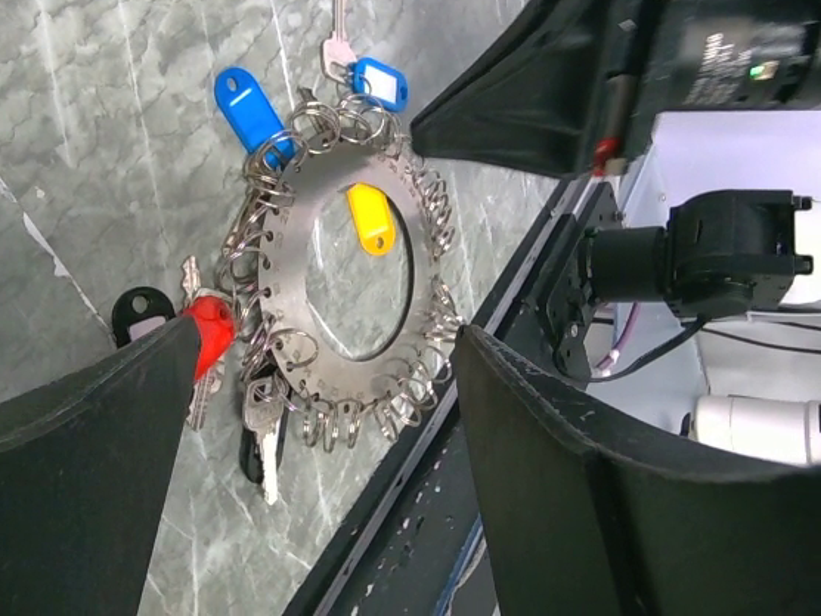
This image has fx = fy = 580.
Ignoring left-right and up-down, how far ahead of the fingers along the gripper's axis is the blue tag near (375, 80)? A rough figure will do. 18 cm
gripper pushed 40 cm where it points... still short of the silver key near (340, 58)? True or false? false
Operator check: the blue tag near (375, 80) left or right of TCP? right
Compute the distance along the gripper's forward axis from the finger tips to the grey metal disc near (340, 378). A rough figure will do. 5 cm
